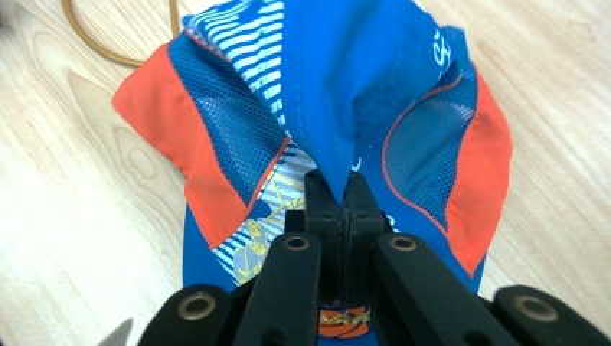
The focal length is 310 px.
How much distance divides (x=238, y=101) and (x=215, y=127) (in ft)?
0.05

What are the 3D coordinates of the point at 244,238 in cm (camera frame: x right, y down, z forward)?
(-2.8, 3.0, 14.3)

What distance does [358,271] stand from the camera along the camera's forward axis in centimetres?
8.1

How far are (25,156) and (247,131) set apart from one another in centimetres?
18.0

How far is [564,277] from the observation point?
0.600ft

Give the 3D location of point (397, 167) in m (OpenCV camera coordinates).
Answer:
(0.043, -0.002, 0.145)

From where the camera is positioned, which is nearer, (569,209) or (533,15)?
(569,209)

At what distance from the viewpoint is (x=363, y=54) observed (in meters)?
0.11

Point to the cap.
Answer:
[324,108]

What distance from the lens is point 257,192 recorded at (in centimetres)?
13.7

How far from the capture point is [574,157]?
0.19 metres

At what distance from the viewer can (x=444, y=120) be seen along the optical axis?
15.5cm

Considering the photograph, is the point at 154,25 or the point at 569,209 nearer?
the point at 569,209

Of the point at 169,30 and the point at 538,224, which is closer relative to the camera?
the point at 538,224

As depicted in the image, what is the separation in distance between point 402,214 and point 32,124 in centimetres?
24.8

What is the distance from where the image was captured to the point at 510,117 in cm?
20.0

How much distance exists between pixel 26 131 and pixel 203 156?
159mm

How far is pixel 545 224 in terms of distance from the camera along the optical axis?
7.42 inches
